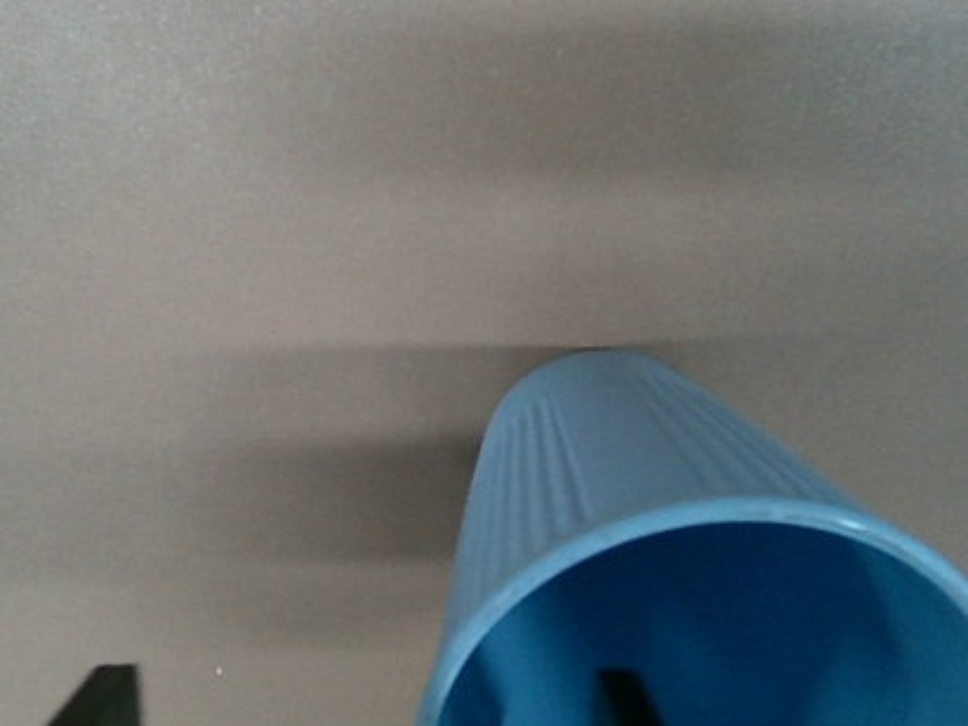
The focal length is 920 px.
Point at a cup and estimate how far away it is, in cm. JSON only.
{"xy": [830, 675], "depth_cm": 16.0}
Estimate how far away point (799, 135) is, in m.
0.195
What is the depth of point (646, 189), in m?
0.199
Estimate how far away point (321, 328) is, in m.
0.209
